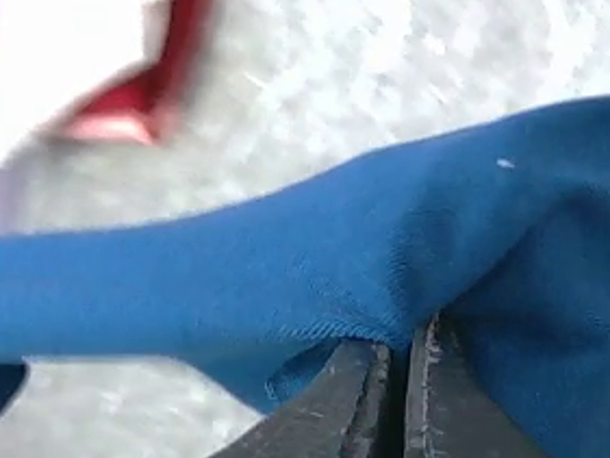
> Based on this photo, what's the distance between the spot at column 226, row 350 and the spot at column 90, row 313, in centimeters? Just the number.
3.4
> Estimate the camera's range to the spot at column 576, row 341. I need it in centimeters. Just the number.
14.0
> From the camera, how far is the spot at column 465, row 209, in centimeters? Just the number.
13.1
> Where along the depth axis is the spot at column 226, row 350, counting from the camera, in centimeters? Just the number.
14.8
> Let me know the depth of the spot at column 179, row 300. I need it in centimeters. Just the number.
15.3
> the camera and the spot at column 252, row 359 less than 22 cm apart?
Yes
